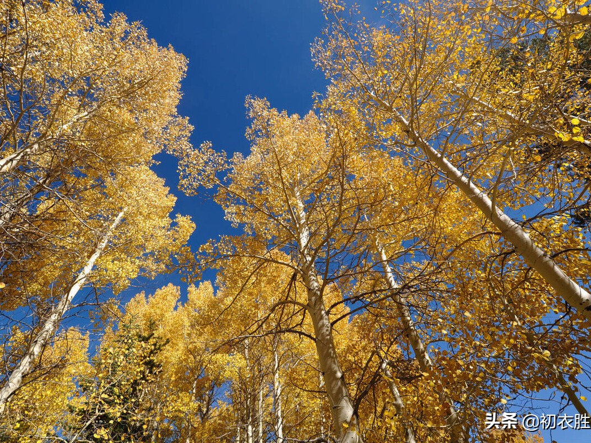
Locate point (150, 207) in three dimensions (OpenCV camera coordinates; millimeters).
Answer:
(-4690, -458, 8780)

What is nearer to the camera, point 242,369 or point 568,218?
point 568,218

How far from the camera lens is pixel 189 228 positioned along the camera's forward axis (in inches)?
412

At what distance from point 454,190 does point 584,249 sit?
403cm

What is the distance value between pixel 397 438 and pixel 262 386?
16.1ft

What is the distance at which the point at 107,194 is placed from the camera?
8076 mm

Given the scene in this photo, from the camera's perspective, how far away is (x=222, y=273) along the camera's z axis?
15.9 ft

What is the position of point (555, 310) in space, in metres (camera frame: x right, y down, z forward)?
(3.44, 1.18, 3.78)

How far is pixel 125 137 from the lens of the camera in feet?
20.5

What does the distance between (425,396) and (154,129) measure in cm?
884

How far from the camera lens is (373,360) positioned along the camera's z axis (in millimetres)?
6219

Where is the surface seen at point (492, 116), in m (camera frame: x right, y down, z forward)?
(3.04, -1.63, 4.38)

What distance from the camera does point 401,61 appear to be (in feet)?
16.1

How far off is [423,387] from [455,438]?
0.52 m

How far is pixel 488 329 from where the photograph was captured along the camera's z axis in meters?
3.17

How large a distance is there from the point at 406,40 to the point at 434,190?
8.77 feet

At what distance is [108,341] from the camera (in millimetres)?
12805

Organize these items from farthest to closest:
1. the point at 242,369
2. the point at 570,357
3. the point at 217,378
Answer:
the point at 217,378, the point at 242,369, the point at 570,357

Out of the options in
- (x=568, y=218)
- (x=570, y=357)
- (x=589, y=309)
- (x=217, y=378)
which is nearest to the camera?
(x=589, y=309)

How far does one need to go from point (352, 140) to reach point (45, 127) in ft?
15.4

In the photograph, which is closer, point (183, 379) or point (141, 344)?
point (141, 344)

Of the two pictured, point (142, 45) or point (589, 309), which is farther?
point (142, 45)

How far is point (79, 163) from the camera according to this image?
4.87m
